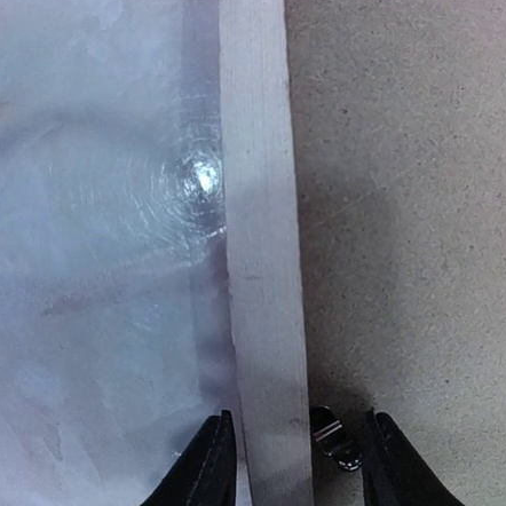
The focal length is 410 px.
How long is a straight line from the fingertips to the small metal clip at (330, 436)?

9 mm

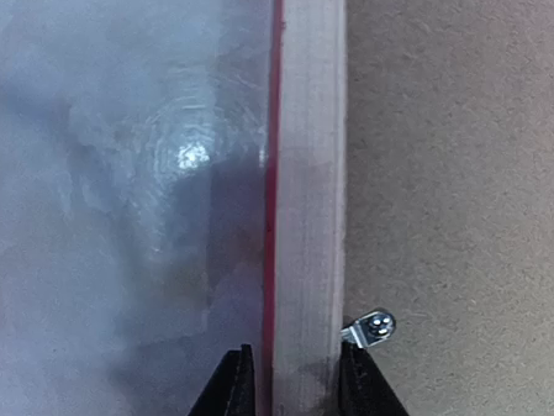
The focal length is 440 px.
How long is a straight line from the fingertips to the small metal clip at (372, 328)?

22 mm

